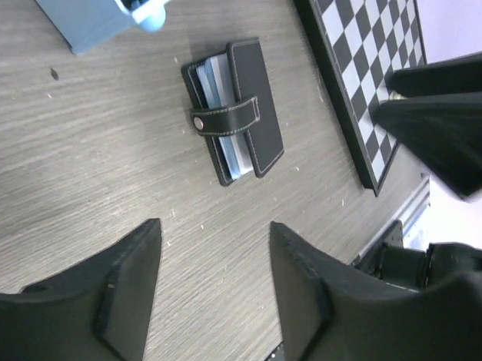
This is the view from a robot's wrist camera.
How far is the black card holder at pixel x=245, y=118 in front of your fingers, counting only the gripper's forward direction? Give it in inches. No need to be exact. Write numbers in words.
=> four inches
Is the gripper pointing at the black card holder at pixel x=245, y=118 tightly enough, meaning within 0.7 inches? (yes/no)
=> no
